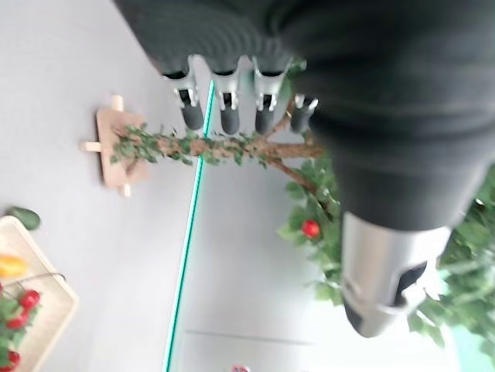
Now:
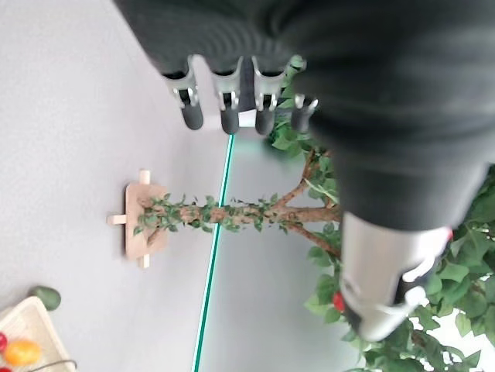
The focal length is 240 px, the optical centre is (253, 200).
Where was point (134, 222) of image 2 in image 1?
[109, 151]
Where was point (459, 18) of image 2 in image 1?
on the gripper
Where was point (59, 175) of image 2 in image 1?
[20, 93]
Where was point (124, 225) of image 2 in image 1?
[99, 153]
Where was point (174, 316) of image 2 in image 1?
[158, 242]
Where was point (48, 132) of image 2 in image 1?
[1, 43]
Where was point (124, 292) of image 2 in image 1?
[105, 218]
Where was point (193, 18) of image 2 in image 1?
on the gripper
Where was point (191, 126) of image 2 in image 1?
on the gripper
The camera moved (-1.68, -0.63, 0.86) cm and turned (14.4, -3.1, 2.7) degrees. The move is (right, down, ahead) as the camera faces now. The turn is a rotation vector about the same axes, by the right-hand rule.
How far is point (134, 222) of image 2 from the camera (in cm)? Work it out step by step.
In image 1: (109, 151)
Lens distortion: small
With the camera's turn undone = (109, 151) rotated by (-14.4, 3.1, -2.7) degrees = (128, 219)
Disparity in x = 128 - 134 = -6 px, too small to triangulate
Estimated depth ≈ 50.5 cm
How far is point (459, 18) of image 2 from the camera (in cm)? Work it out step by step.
In image 1: it moves with the camera, so can't triangulate
Estimated depth ≈ 3.9 cm
